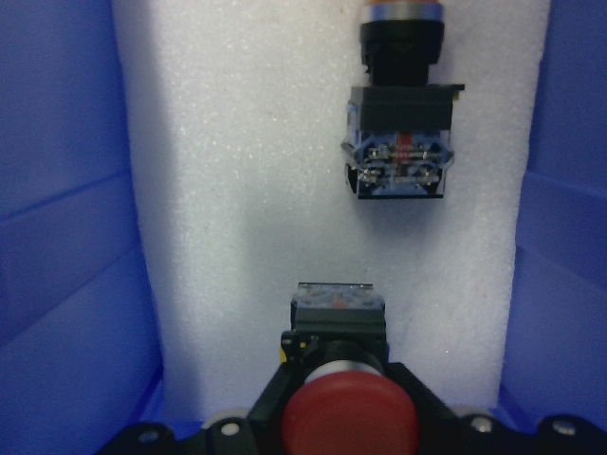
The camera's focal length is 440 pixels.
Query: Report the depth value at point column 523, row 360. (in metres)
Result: 0.195m
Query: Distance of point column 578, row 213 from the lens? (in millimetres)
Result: 156mm
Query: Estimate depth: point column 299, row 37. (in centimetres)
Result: 17.4cm
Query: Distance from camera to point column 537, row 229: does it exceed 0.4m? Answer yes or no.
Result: no
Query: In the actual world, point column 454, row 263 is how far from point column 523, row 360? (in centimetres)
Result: 5.2cm
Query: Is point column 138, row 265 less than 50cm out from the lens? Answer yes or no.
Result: yes
